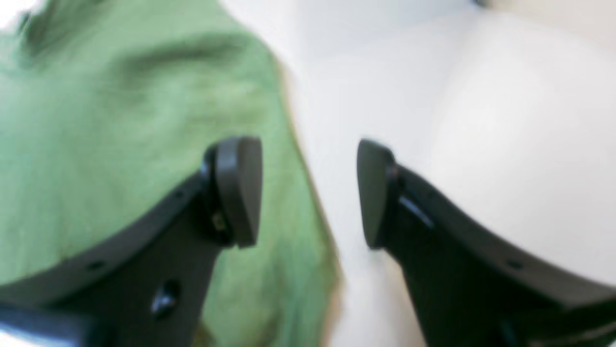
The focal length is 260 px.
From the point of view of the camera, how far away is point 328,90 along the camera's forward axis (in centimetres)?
22.7

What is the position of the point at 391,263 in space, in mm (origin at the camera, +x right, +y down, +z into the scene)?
(67, 73, 214)

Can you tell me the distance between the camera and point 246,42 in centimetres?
22.3

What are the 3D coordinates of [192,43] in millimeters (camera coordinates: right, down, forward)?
(-96, -108, 217)

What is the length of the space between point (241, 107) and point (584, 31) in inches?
14.32

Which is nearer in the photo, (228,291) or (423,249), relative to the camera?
(423,249)

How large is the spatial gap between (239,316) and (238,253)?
0.05 m

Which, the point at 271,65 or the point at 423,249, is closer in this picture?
the point at 423,249

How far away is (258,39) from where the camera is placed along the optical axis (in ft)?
0.74

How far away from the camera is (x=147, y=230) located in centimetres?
6.5

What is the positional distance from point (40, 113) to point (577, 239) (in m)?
0.46

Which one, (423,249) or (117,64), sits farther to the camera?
(117,64)

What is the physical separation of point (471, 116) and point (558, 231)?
0.427 feet

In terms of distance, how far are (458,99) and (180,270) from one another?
0.26 metres

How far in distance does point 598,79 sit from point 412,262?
348mm

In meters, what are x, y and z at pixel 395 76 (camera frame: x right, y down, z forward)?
(0.078, -0.087, 0.236)

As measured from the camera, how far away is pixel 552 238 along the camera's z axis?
0.23 metres

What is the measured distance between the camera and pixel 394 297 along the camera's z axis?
211 mm

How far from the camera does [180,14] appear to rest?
22.0cm

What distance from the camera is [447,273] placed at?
0.207 feet

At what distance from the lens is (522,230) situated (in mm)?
231
